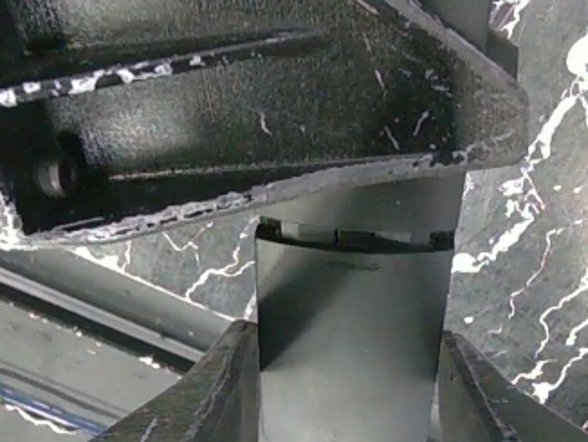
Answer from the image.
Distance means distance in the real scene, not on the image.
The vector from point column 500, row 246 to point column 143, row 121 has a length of 215 mm.
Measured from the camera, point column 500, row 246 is 295 mm away.
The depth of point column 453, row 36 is 102 mm.
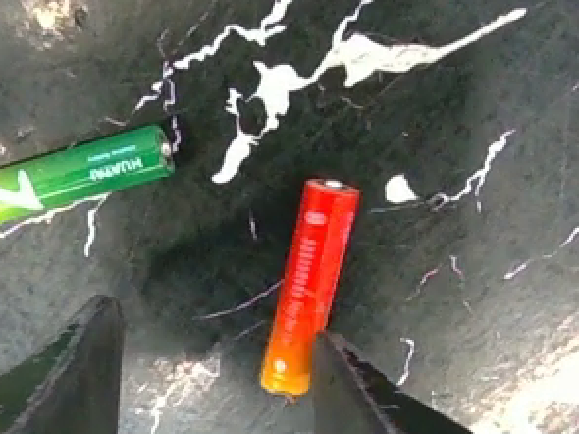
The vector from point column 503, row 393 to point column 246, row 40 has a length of 89 mm.
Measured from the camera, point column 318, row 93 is 149 mm away.
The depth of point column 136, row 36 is 147 mm.
